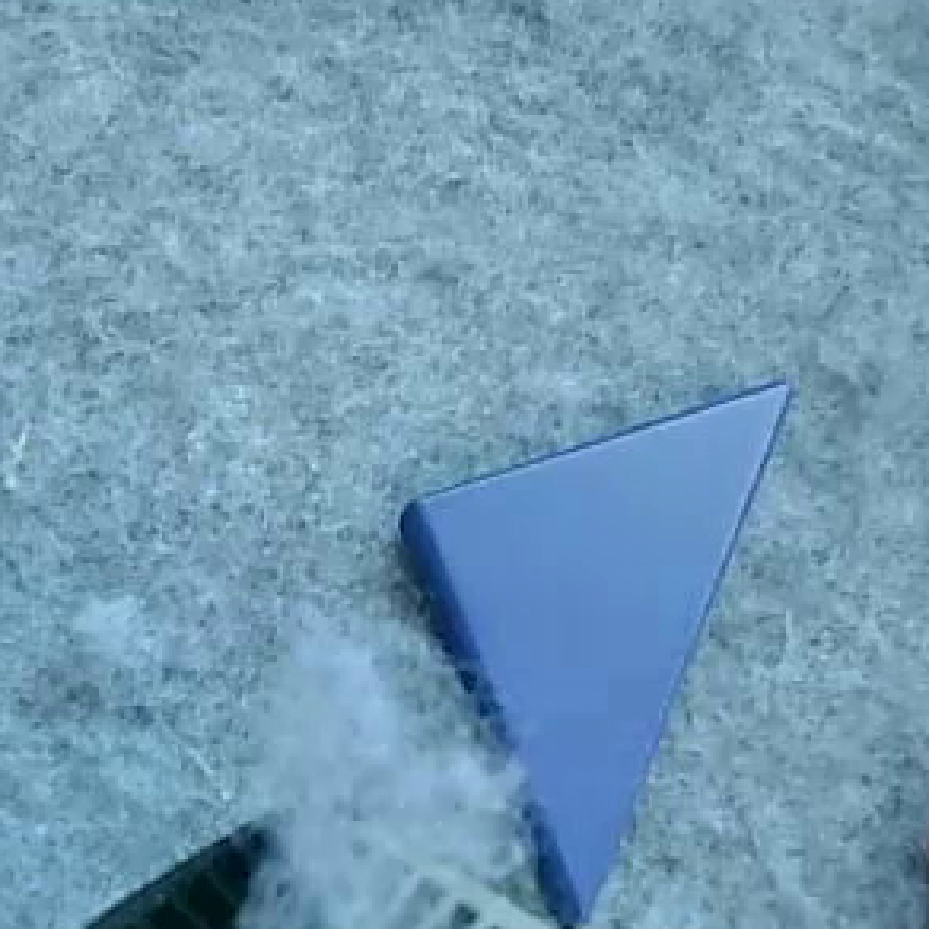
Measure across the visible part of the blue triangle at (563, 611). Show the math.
Actual size ~ 3.1 cm
Endpoints: (405, 552), (688, 658)
Apparent size = sqrt((688 - 405)**2 + (658 - 552)**2) = 302 px
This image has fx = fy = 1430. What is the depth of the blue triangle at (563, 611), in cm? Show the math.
Depth = focal length * actual size / apparent size = 1430 * 3.1 / 302 = 14.7 cm
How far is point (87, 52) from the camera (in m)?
0.162
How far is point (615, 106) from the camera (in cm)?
16.9
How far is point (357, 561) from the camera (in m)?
0.151
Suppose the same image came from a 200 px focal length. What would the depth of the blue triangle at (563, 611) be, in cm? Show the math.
Depth = focal length * actual size / apparent size = 200 * 3.1 / 302 = 2.1 cm
